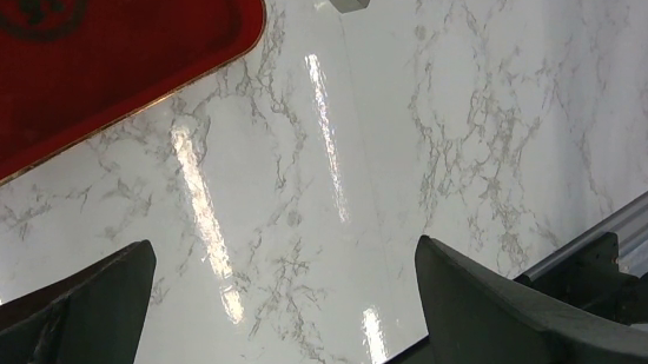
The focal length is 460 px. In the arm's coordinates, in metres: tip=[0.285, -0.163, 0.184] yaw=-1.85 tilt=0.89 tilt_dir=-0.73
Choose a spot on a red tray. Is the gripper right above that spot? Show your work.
Red tray: pixel (57, 49)
Spot straight below the gripper: (157, 196)
Gap right in the picture ≈ -0.055 m
Gap up in the picture ≈ 0.088 m
Picture right, in the arm's axes = (cos(yaw), sin(yaw)) = (cos(-1.85), sin(-1.85)) = (-0.276, -0.961)
Picture up, in the arm's axes = (-sin(yaw), cos(yaw)) = (0.961, -0.276)
Move = gap right · picture right + gap up · picture up = -0.055 · (-0.276, -0.961) + 0.088 · (0.961, -0.276) = (0.100, 0.029) m
New position = tip + move = (0.285, -0.163) + (0.100, 0.029) = (0.385, -0.134) m
Distance to move = √(0.100² + 0.029²) = 0.104 m
Lined up (within 0.02 m)? 0.104 ≥ 0.02, so no
